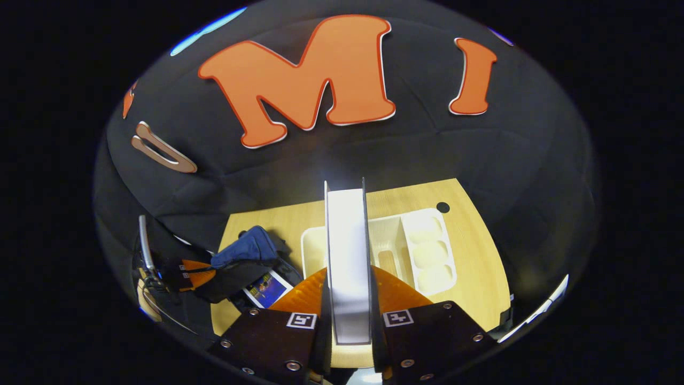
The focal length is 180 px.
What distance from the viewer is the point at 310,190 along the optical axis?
0.59 m

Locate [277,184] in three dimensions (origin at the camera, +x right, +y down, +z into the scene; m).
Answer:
(-0.217, -0.045, 0.539)

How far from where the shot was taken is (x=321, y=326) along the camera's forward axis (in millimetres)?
63

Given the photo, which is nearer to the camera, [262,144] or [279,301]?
[279,301]

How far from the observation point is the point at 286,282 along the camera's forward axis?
1.415 ft

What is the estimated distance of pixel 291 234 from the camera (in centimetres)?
62.9

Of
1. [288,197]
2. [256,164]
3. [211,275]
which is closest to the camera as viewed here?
[211,275]

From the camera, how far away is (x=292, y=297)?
9.2 centimetres

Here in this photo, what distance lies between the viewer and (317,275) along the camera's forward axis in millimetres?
130

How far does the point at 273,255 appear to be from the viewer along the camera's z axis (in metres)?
0.48

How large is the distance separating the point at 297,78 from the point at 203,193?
1.733 feet

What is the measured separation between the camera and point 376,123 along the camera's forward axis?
366 millimetres

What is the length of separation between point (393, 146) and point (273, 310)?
47.0 cm

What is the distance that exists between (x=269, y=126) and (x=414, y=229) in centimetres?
42.4

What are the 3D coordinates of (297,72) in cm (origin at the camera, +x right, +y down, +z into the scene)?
(-8.1, -25.3, 22.3)

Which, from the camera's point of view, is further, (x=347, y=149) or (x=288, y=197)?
(x=288, y=197)

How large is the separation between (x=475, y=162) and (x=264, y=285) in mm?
917
